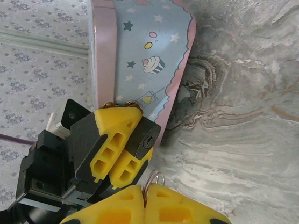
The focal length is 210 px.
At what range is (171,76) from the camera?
17.3 cm

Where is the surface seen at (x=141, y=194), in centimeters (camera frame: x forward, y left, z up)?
(8.1, 0.3, -3.2)

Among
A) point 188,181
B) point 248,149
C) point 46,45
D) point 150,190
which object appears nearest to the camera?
point 150,190

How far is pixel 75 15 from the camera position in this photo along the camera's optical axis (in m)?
0.688

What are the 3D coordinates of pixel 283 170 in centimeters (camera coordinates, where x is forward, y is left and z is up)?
(13.5, -8.6, -3.8)

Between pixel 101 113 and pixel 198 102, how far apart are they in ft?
0.325

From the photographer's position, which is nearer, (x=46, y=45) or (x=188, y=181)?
(x=188, y=181)

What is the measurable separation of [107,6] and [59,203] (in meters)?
0.151

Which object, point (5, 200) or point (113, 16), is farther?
point (5, 200)

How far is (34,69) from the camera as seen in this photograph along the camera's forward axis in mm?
738

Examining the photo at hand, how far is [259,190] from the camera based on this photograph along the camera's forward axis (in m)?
0.148

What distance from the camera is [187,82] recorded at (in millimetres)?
234

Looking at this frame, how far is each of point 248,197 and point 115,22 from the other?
15.6 centimetres

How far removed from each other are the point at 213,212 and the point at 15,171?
0.704 meters

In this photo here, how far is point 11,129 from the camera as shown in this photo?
0.642 metres

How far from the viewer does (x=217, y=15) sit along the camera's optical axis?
0.658 feet

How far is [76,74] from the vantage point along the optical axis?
31.80 inches
